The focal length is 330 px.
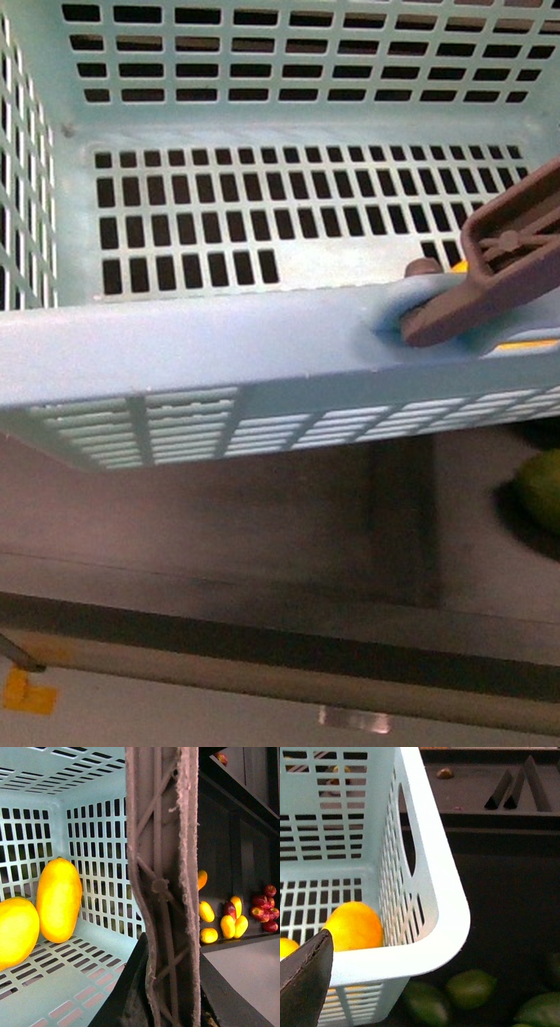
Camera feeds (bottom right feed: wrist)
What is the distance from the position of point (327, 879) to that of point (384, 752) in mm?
181

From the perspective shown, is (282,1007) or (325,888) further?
(325,888)

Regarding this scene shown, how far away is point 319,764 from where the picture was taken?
13.25 inches

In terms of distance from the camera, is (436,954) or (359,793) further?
(359,793)

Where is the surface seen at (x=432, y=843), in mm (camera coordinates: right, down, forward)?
(8, -29, 219)

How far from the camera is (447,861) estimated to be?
8.25 inches

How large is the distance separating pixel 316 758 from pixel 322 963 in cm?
29.8

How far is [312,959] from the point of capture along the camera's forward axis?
0.087 metres

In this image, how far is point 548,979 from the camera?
0.505m

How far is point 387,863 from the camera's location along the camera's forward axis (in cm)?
34.6

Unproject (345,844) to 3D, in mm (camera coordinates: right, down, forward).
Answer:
(-93, -54, 413)

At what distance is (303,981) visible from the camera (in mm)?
83

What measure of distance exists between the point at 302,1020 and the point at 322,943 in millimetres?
20

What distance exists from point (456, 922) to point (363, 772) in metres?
0.257

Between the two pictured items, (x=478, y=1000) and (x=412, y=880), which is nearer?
(x=412, y=880)

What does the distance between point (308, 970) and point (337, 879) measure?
35.8 centimetres

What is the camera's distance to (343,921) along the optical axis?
0.324m

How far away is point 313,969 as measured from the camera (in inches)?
3.45

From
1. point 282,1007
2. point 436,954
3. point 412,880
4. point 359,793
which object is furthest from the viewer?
point 359,793

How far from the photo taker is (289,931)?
0.372 metres

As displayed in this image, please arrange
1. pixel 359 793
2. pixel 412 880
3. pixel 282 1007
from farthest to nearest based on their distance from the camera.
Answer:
pixel 359 793 → pixel 412 880 → pixel 282 1007

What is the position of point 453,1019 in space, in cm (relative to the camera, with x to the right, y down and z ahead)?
(4.8, 18.6, 46.5)
